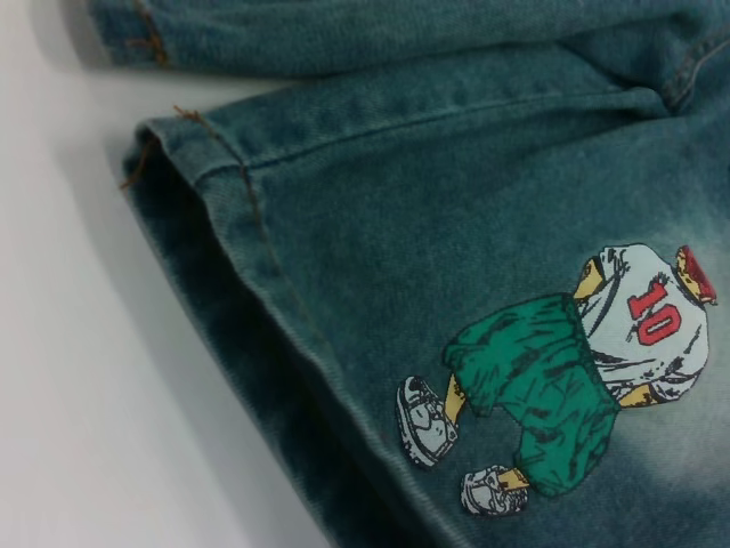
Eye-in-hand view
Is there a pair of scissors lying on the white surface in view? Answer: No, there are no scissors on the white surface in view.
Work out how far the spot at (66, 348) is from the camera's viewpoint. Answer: around 16.5 cm
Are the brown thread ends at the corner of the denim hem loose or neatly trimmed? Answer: Loose and untrimmed
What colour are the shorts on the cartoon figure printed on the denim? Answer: The cartoon figure's shorts are green.
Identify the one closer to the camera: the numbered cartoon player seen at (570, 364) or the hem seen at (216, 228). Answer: the hem
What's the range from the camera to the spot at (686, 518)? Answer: around 24.6 cm
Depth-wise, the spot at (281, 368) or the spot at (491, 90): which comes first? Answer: the spot at (281, 368)
